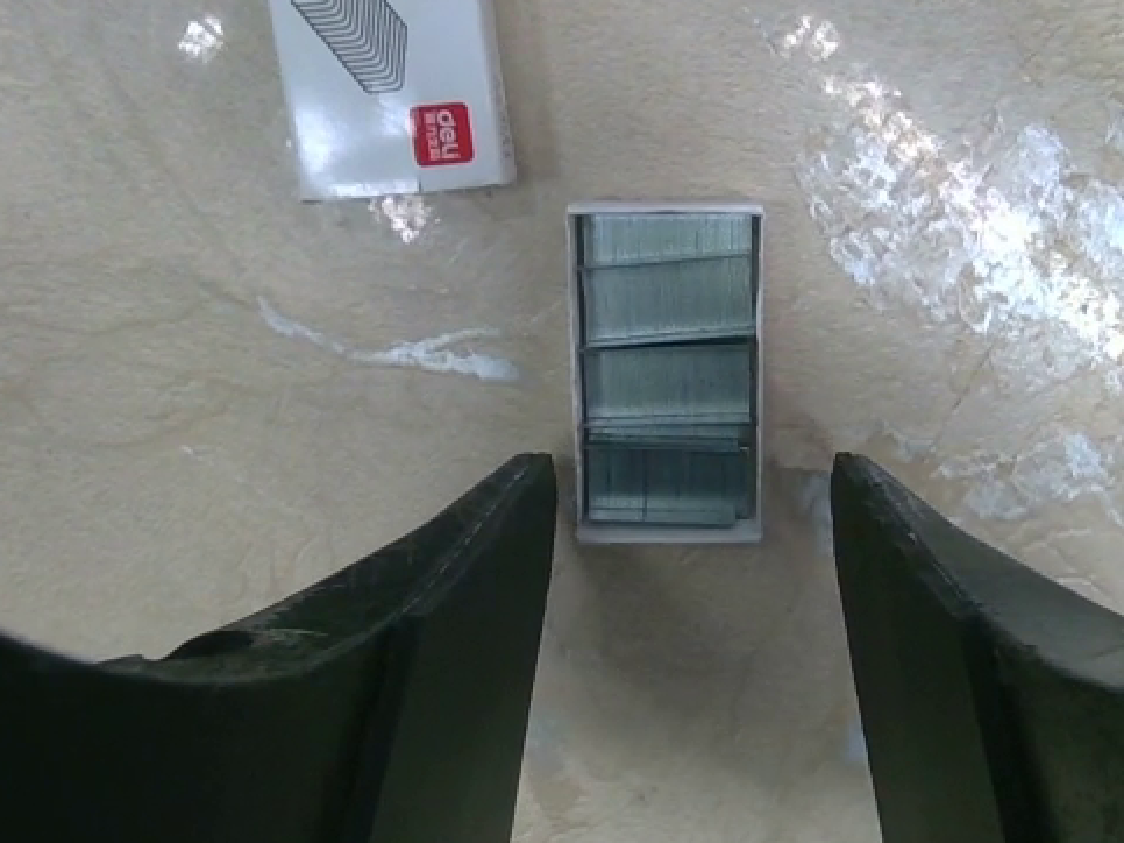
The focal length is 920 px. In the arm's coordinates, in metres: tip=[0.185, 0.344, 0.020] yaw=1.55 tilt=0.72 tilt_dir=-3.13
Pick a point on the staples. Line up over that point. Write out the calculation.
Staples: at (664, 378)
Spot straight below the gripper: (693, 465)
Offset right in the image ≈ -0.004 m
Offset up in the image ≈ 0.015 m
Image right, in the arm's axes = (cos(yaw), sin(yaw)) = (cos(1.55), sin(1.55)) = (0.021, 1.000)
Image up, in the arm's axes = (-sin(yaw), cos(yaw)) = (-1.000, 0.021)
Move = offset right × image right + offset up × image up = -0.004 × (0.021, 1.000) + 0.015 × (-1.000, 0.021) = (-0.015, -0.004) m
Target = tip + move = (0.185, 0.344) + (-0.015, -0.004) = (0.170, 0.340) m
Distance to move = √((-0.015)² + (-0.004)²) = 0.016 m
Lined up before the move (within 0.02 m)? 0.016 < 0.02, so yes
